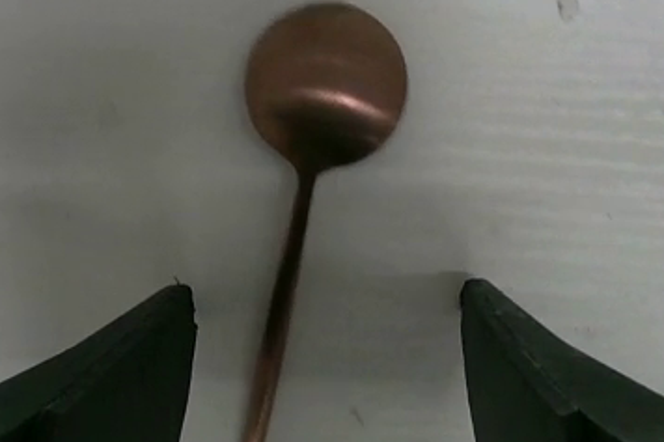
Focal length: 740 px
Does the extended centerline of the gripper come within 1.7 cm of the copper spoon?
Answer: No.
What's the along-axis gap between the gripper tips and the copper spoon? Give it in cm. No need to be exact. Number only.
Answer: 2
